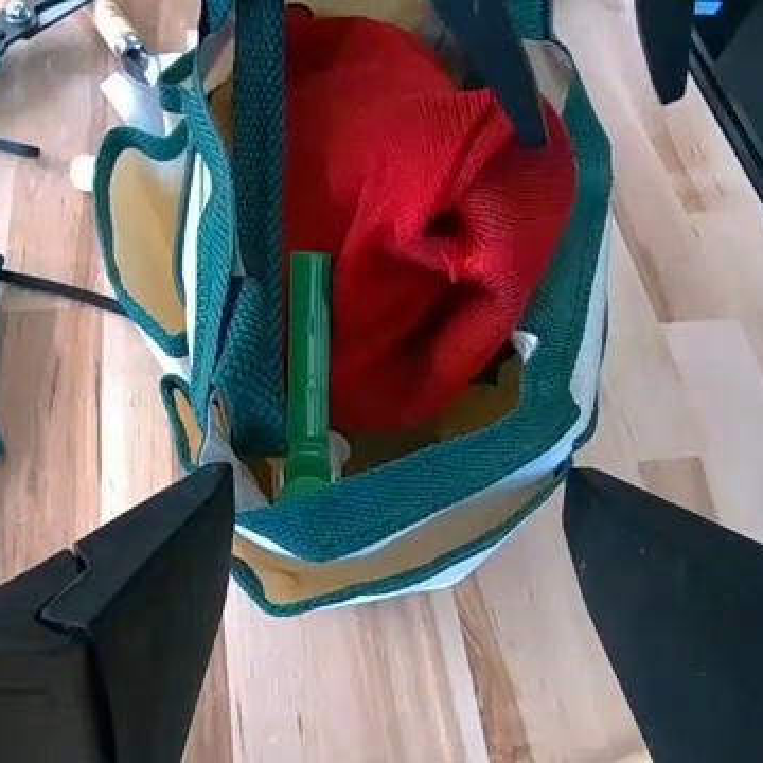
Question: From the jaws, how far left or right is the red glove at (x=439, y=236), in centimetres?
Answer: right: 1.3 cm

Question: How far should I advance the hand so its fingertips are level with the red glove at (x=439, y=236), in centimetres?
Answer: 6.3 cm

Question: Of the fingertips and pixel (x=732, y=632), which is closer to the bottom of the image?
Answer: pixel (x=732, y=632)

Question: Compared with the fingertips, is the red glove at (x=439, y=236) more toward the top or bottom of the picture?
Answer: top

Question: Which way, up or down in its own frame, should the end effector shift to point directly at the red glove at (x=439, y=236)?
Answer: up

